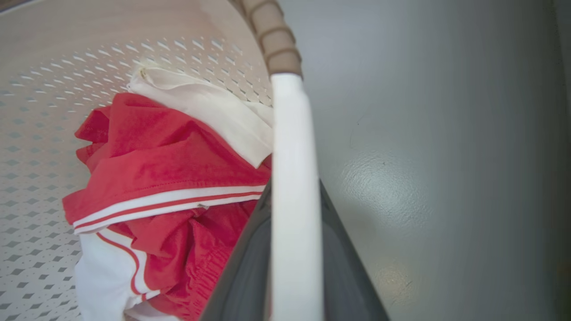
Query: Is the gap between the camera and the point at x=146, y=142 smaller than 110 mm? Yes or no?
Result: no
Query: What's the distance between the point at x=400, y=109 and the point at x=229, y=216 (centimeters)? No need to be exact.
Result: 19 cm
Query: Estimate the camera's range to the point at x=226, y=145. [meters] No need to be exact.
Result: 0.17 m
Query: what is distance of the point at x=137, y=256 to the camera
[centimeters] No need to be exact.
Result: 16 cm
